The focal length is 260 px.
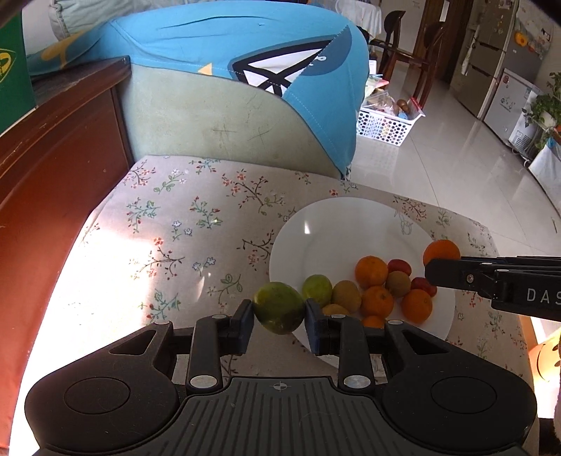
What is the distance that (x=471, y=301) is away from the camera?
0.256m

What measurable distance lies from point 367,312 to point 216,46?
0.314 meters

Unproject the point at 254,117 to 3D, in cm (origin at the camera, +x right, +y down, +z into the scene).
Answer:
(-3.4, -15.2, 29.2)

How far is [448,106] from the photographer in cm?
197.9

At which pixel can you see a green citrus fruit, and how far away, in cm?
(278, 307), 14.1 cm

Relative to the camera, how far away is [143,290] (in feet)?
0.739

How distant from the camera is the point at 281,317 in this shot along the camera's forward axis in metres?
0.140

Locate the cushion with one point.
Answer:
(167, 218)

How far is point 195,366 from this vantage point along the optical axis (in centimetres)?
6.8

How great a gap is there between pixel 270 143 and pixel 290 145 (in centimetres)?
2.6

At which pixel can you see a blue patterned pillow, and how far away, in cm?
[224, 46], 22.3 cm

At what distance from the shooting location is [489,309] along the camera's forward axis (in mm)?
250

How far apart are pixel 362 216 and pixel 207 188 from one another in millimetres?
191

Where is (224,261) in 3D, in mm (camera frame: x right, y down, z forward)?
(-57, 18, 254)

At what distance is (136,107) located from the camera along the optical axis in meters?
0.285

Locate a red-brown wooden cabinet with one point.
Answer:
(53, 168)

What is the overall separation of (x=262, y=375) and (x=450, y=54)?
4601mm

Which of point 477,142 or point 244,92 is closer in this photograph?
point 244,92

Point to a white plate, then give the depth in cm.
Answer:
(336, 228), 28.6 cm

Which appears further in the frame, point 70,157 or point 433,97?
point 433,97

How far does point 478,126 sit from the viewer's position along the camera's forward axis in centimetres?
185.8

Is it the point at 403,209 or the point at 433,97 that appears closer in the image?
the point at 403,209
